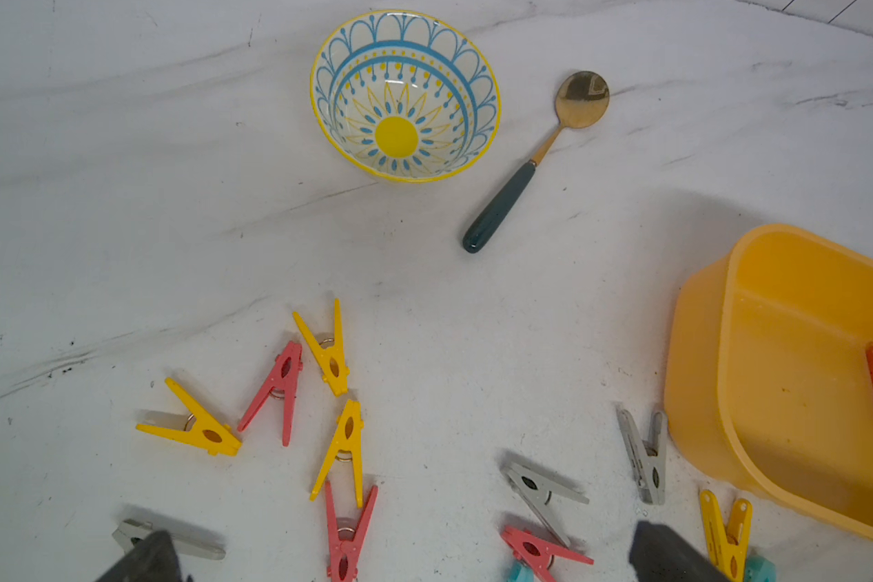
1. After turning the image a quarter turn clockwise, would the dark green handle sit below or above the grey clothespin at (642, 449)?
Above
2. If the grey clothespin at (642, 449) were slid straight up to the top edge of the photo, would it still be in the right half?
Yes
